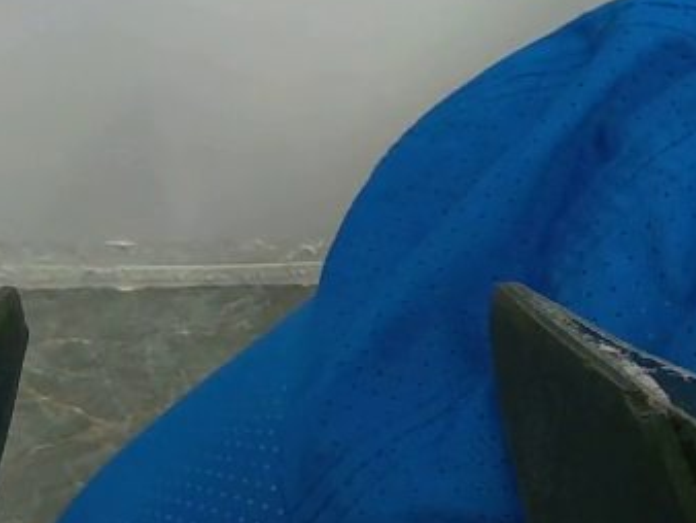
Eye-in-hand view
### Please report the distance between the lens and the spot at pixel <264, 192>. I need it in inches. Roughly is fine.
18 in.

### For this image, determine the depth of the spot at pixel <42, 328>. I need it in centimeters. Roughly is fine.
41 cm.

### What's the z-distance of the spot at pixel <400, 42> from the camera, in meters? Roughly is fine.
0.42 m.

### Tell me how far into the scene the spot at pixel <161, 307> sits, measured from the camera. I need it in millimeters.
452 mm.

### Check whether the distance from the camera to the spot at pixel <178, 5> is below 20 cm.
Nope.

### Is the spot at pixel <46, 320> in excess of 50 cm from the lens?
Nope.

